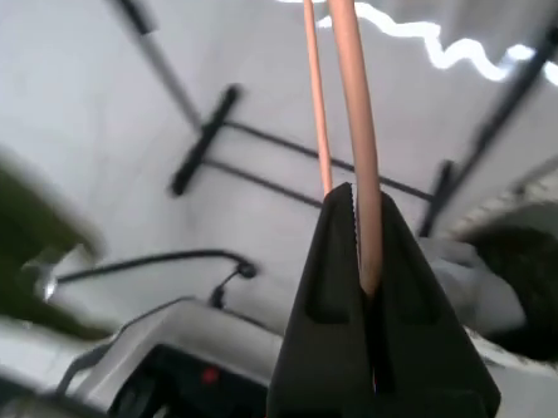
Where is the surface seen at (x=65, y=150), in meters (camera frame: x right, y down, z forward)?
(-0.682, -0.191, 1.371)

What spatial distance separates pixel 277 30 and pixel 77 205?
0.872 metres

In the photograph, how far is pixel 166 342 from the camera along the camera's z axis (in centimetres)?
87.6

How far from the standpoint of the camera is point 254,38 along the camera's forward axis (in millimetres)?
1420

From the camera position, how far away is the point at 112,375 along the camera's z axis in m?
0.794

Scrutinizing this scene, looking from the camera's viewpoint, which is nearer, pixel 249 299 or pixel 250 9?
pixel 249 299

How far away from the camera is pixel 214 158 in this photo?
1286mm

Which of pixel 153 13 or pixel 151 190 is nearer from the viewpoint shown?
pixel 151 190

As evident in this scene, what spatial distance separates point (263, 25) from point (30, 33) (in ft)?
2.793

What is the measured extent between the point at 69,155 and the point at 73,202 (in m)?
0.170

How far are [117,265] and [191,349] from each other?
18.33 inches

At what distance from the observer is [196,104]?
1.358 meters

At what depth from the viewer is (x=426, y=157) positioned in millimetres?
1187

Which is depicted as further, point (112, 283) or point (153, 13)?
point (153, 13)

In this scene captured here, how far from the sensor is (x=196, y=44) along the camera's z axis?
1443 millimetres

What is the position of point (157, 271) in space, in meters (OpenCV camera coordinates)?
(-0.342, 0.179, 1.192)

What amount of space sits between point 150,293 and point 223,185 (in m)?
0.372

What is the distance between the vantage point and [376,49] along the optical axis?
133.0 centimetres

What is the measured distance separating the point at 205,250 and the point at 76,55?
2.884 feet

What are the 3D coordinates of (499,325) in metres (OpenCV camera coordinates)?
(0.522, 0.277, 0.904)

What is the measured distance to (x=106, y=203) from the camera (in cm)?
128.9
